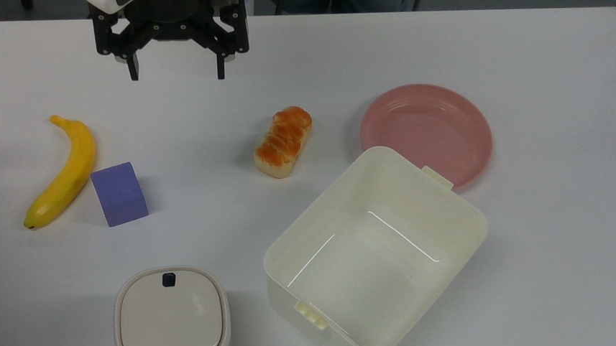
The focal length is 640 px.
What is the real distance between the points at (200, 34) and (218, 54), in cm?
3.7
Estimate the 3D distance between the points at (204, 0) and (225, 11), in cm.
3.1
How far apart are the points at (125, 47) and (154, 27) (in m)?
0.05
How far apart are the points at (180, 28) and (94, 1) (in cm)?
12.4
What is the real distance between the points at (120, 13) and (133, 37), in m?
0.03
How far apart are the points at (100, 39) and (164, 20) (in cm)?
9.0
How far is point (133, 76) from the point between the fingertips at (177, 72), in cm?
4.8
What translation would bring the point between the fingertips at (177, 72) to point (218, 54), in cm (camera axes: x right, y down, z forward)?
4.7, -0.6, -4.4
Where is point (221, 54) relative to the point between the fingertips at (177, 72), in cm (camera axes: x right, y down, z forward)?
4.9, -0.6, -4.2
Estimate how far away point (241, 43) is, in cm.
63.7
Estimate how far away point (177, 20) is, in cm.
57.3
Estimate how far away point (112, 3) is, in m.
0.50
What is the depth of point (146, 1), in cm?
55.0
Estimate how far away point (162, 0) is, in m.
0.55
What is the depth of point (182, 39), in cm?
63.0
